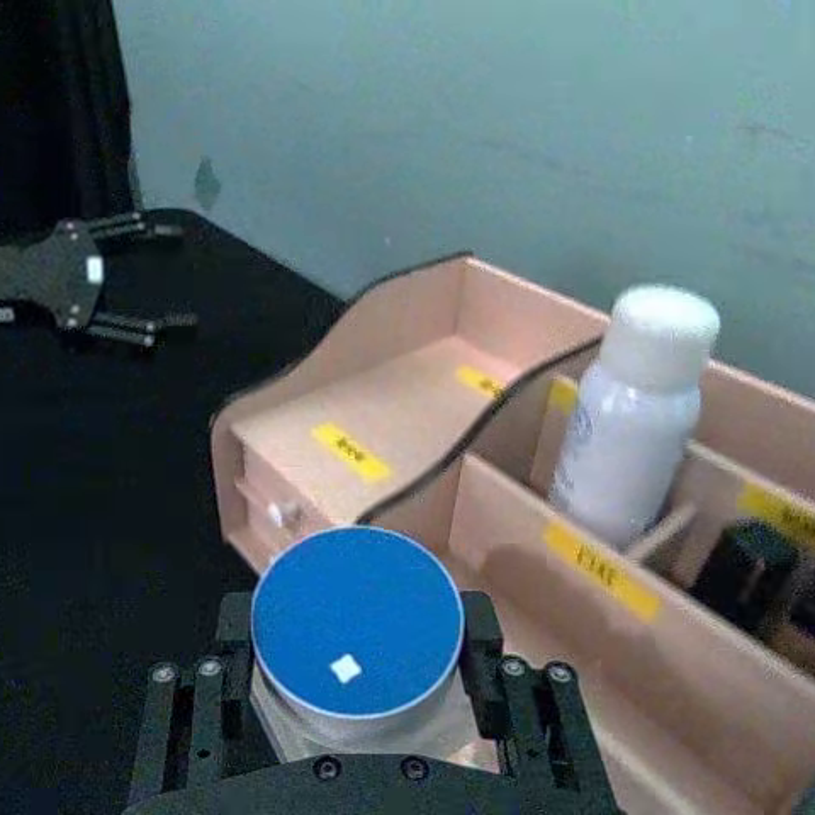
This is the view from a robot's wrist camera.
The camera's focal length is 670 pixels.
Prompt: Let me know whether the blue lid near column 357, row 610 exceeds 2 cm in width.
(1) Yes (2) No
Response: 1

